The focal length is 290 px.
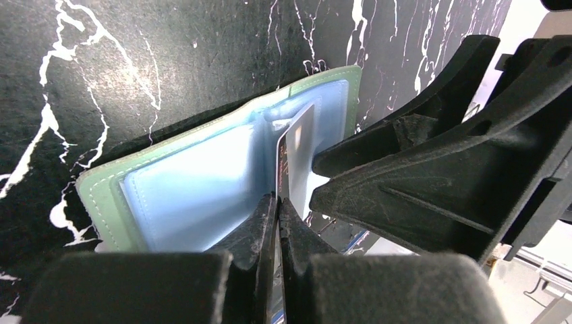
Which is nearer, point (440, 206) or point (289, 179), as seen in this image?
point (440, 206)

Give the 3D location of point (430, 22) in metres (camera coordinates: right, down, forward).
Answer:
(0.137, -0.130, 0.265)

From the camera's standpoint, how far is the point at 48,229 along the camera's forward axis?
0.092 meters

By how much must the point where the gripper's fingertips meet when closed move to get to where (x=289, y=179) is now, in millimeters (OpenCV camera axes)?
(7, -10, 7)

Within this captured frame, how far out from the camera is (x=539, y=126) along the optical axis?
110 millimetres

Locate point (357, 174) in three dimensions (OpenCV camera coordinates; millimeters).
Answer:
(36, 5, 138)

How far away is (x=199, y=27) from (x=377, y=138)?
0.391 feet

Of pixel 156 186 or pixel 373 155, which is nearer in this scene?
pixel 156 186

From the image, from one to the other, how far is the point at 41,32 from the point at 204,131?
57 mm

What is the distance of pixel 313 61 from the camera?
16.0 cm

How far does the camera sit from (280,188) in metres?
0.144

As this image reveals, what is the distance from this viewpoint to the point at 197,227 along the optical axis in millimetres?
131

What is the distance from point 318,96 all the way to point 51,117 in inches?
4.87

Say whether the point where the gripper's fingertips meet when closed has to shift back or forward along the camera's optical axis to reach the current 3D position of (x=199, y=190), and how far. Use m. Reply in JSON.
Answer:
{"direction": "back", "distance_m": 0.024}

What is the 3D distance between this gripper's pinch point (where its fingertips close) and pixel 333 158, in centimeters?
5.5

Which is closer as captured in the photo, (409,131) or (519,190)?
(519,190)

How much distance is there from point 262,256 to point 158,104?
2.66 inches

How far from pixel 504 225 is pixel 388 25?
0.509 ft

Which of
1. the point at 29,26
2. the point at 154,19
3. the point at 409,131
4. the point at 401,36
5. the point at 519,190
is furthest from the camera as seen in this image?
the point at 401,36

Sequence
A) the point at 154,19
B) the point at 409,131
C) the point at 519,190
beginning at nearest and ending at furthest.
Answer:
1. the point at 154,19
2. the point at 519,190
3. the point at 409,131

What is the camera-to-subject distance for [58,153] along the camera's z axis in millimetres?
87

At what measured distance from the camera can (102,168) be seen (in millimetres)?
94

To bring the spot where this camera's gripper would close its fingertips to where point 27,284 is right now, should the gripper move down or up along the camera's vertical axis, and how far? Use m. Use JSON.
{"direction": "down", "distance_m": 0.021}

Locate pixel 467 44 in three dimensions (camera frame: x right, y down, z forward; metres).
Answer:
(0.105, -0.068, 0.162)

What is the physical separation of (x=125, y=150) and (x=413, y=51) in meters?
0.256

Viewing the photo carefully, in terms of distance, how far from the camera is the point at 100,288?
0.101 ft

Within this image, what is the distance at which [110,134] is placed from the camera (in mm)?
96
